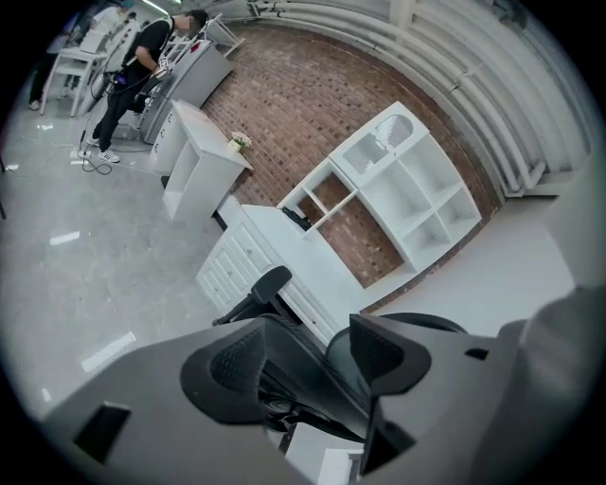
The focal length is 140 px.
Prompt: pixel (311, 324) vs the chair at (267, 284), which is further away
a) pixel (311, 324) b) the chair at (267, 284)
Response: a)

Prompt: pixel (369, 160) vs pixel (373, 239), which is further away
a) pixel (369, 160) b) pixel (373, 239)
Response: b)

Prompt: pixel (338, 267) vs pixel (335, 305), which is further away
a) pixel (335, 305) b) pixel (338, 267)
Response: b)

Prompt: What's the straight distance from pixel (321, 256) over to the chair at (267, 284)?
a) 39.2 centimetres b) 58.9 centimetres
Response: b)

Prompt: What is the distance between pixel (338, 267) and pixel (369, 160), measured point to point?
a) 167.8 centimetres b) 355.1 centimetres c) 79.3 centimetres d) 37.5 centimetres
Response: c)

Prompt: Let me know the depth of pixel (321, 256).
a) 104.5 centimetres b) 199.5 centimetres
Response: a)

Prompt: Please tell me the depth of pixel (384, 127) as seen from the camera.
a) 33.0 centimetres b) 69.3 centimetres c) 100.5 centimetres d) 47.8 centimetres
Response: b)

